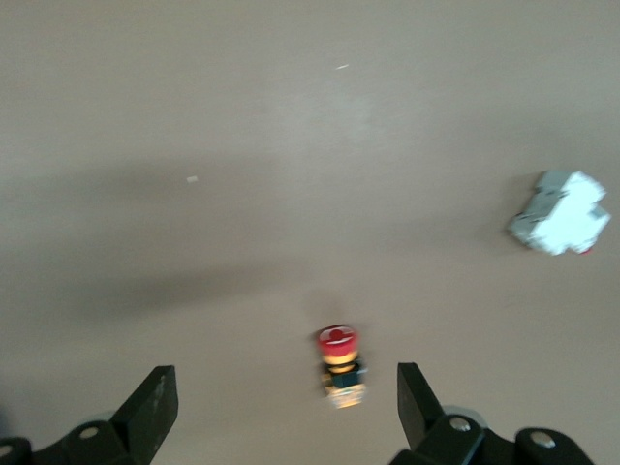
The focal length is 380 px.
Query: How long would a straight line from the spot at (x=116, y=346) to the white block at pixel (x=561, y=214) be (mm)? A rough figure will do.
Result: 449 millimetres
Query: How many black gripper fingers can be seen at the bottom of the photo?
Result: Two.
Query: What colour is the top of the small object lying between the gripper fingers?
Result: Its top is red.
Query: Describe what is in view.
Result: A plain greyish-beige surface holds two small objects: a red-topped one with yellow and black parts near the bottom, and a white and grey blocky one on the right. Two black gripper fingers reach in from the bottom edge, and a couple of tiny pale specks lie on the surface.
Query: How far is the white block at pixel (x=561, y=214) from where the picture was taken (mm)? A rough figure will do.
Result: 368 millimetres
